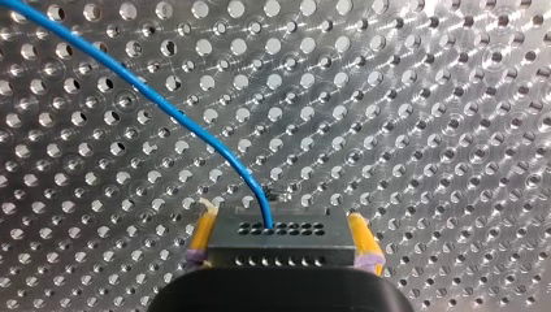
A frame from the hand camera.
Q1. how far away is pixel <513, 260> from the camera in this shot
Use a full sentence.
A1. In camera coordinates, pixel <513, 260> has a depth of 28.9 cm.

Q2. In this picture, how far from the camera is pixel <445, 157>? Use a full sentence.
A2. Pixel <445, 157> sits 25.6 cm from the camera.

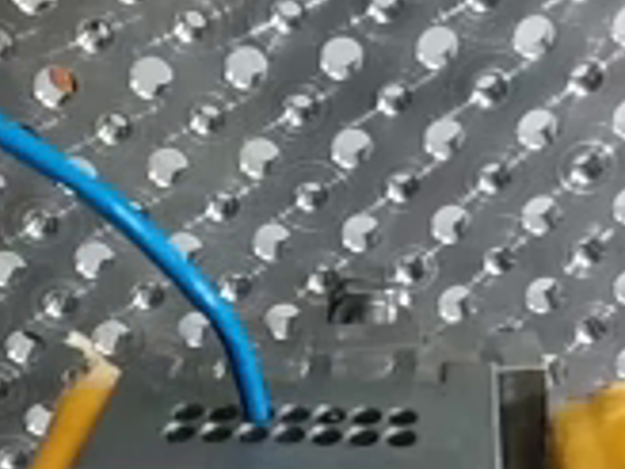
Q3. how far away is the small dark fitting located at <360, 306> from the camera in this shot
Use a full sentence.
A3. In camera coordinates, the small dark fitting located at <360, 306> has a depth of 25.5 cm.

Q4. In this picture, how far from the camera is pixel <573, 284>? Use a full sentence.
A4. Pixel <573, 284> sits 26.0 cm from the camera.

